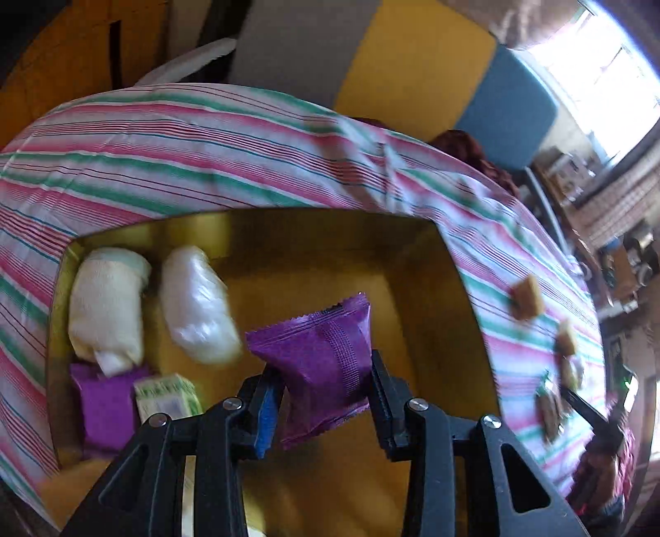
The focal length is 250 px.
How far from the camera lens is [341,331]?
0.327ft

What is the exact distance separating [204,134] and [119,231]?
0.176 metres

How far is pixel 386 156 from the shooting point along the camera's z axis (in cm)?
27.6

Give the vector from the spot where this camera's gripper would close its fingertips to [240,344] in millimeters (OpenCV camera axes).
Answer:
(-56, 2, 30)

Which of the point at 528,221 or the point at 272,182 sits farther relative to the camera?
the point at 528,221

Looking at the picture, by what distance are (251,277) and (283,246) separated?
33 mm

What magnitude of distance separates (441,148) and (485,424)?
59.0 centimetres

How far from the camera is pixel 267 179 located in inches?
8.73

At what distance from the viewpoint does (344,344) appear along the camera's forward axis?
99 mm

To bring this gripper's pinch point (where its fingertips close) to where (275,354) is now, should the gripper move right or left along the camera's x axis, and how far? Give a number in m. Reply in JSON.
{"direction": "left", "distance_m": 0.018}

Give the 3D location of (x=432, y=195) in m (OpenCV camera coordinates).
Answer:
(0.138, -0.119, 0.289)

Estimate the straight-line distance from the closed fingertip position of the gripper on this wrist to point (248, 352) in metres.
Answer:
0.059

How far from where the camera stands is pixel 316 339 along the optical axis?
9.7 centimetres

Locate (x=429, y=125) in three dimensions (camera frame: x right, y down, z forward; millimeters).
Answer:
(342, -531, 652)

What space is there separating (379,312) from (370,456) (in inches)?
4.47

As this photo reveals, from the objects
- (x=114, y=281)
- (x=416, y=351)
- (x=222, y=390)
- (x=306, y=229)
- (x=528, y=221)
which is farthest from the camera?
(x=528, y=221)

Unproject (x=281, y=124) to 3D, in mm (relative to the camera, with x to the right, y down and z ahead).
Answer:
(-53, -202, 261)

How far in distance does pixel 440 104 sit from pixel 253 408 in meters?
0.891

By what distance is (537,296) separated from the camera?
249mm

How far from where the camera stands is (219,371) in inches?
5.88

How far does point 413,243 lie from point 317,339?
14.3 cm

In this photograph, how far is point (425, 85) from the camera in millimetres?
542

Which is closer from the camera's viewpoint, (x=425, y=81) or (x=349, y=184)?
(x=349, y=184)

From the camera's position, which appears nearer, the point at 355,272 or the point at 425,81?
the point at 355,272

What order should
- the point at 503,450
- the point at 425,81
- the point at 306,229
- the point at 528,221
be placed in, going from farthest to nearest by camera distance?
the point at 425,81 → the point at 528,221 → the point at 306,229 → the point at 503,450

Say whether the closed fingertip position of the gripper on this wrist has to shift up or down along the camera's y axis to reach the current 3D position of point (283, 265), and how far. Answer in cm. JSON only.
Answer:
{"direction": "up", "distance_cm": 5.2}

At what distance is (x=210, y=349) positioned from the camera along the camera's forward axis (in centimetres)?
13.1
